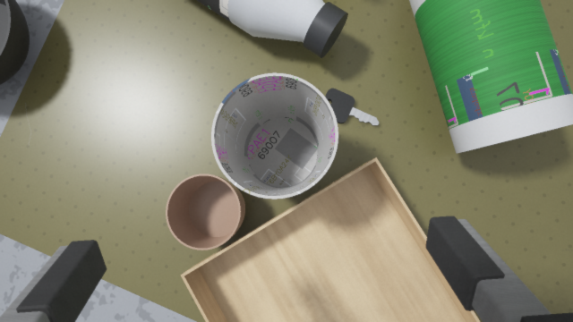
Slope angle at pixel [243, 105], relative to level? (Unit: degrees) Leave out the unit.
86
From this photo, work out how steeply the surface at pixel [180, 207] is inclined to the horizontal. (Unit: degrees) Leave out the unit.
85
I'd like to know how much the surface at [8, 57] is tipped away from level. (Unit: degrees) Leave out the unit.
82
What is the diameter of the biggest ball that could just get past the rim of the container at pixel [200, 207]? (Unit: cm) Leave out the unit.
4.2
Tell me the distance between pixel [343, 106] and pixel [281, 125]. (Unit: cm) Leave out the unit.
4.3
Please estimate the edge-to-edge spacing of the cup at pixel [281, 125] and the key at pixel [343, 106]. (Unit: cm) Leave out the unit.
1.3
